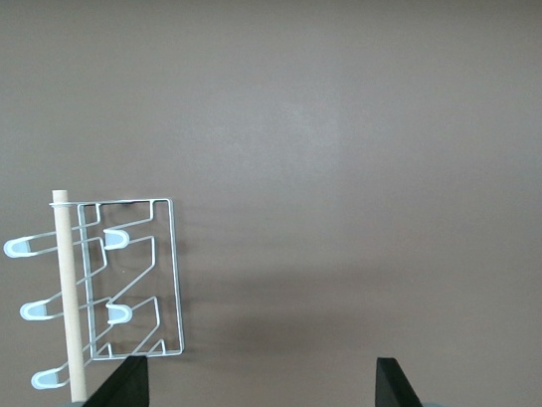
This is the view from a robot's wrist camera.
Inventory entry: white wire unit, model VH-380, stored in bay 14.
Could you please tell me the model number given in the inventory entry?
VH-380
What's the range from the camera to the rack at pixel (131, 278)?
56.7 cm
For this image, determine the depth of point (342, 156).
55.2 cm
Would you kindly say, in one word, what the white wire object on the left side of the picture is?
Rack
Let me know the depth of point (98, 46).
55.6 cm
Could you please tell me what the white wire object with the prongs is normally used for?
Holding or hanging items
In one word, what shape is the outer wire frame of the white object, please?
Rectangular
